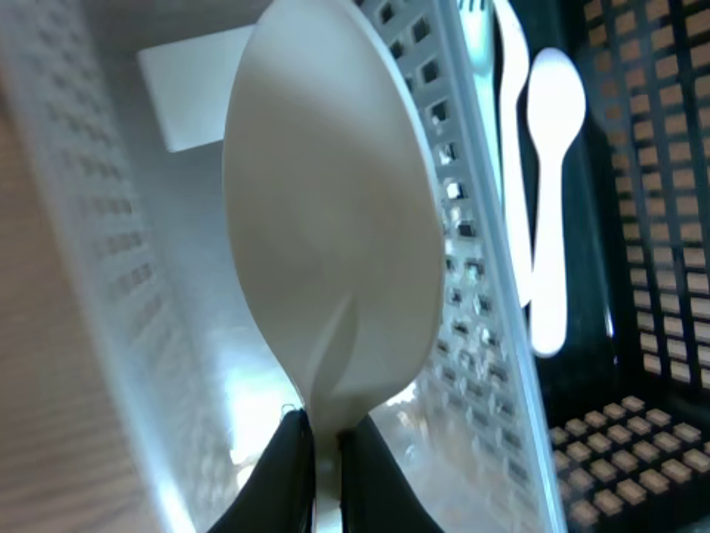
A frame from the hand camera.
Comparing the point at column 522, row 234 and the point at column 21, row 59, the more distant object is the point at column 522, row 234.
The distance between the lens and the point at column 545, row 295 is 264 mm.
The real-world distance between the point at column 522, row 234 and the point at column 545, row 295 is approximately 36 mm.
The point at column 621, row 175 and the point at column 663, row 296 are 64 mm apart.
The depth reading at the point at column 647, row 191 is 240 mm.
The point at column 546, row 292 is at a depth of 264 mm.
